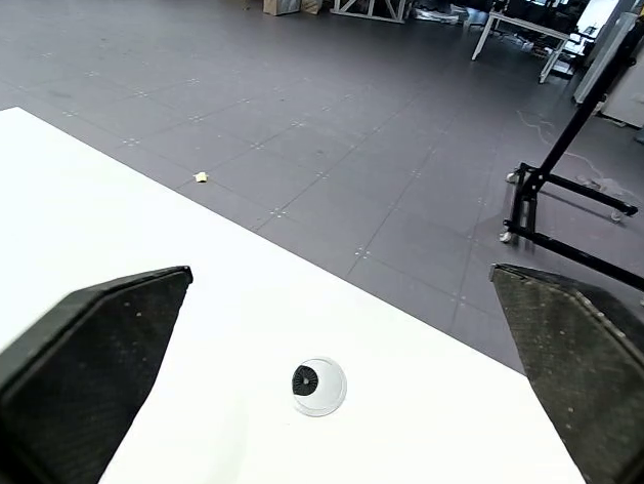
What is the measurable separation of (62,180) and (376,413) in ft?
1.674

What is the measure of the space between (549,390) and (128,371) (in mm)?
100

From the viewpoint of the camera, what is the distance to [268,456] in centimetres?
25.1

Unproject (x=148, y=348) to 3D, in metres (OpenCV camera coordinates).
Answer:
(-0.044, 0.027, 0.078)

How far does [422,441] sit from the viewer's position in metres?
0.275

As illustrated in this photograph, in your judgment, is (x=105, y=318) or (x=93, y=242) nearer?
(x=105, y=318)

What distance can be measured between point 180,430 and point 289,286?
0.179 m

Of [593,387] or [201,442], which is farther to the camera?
[201,442]

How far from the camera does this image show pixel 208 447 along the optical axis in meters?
0.250

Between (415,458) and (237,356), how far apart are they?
0.190 m

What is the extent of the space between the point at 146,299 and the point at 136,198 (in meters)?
0.435

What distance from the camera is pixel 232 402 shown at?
0.912ft

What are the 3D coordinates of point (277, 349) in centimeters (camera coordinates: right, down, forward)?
(-4.6, 11.2, 32.0)

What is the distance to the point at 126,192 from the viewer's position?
0.456 meters

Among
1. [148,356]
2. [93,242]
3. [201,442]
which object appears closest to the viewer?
[148,356]

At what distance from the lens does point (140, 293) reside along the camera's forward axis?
0.077 m

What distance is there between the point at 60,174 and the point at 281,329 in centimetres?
40.0

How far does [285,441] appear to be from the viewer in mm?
260

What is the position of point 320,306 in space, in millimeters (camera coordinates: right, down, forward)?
(-1, 76, 366)

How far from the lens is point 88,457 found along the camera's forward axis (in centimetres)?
5.9

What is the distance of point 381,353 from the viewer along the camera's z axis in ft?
1.094

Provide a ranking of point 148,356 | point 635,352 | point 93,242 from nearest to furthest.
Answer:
1. point 635,352
2. point 148,356
3. point 93,242

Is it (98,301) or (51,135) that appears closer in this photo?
(98,301)
